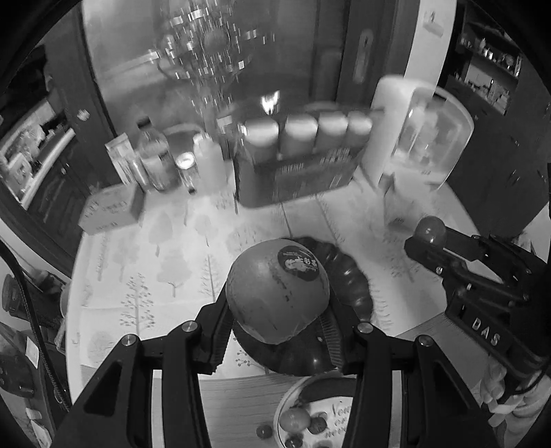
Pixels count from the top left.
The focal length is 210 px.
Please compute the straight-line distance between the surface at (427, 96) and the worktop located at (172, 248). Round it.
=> 0.71 m
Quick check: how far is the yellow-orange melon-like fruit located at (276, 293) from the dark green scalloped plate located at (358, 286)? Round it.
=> 0.31 m
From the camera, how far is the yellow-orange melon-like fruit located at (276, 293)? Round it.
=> 0.08 m
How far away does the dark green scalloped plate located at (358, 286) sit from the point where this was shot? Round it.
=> 0.34 m
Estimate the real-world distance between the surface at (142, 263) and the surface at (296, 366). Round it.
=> 0.35 m
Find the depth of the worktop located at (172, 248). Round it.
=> 0.40 m
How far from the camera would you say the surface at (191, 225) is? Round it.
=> 0.43 m
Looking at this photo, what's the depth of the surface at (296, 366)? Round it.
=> 0.27 m
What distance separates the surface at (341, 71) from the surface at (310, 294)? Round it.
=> 0.55 m
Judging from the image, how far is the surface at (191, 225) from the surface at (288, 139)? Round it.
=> 0.27 m
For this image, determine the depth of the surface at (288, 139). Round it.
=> 0.32 m
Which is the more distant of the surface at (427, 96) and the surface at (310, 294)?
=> the surface at (427, 96)
